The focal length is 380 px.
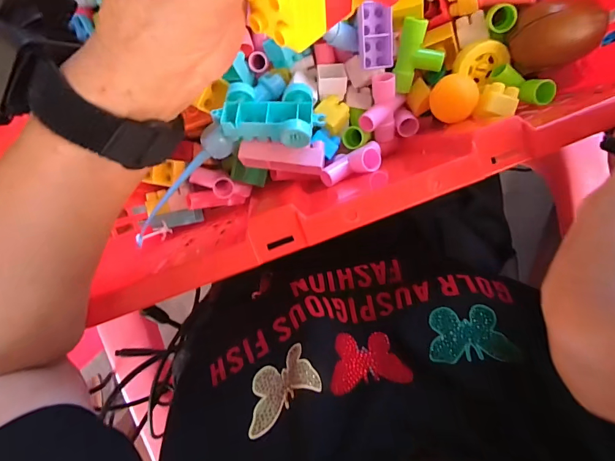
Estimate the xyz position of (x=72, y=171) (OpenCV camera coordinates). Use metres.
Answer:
(-0.103, -0.026, 0.166)

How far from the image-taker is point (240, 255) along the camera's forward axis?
245mm

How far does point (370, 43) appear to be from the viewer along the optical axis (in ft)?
0.996

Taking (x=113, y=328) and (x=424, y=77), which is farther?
(x=113, y=328)

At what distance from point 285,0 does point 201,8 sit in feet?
0.138

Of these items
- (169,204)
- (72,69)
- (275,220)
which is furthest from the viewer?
(169,204)

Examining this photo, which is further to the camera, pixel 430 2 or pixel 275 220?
pixel 430 2

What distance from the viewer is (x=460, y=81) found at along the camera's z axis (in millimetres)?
303

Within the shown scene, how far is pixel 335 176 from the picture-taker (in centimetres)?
30.8

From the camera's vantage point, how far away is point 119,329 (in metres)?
0.376

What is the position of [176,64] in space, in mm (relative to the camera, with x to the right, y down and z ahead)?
(-52, -66, 149)

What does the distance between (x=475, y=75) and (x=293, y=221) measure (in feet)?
0.682

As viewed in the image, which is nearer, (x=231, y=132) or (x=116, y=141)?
(x=116, y=141)

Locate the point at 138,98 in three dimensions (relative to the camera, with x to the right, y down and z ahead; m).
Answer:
(-0.069, -0.054, 0.155)

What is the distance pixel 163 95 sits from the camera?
15.9 cm

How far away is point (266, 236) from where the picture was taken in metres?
0.245

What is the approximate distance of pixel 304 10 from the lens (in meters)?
0.166

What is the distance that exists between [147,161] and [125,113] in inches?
1.12

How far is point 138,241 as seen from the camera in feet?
1.056

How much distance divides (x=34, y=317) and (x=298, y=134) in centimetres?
19.8

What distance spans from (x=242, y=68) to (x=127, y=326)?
10.63 inches

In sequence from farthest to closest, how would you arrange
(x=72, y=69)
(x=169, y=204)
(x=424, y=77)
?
(x=169, y=204) → (x=424, y=77) → (x=72, y=69)

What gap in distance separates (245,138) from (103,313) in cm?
16.6
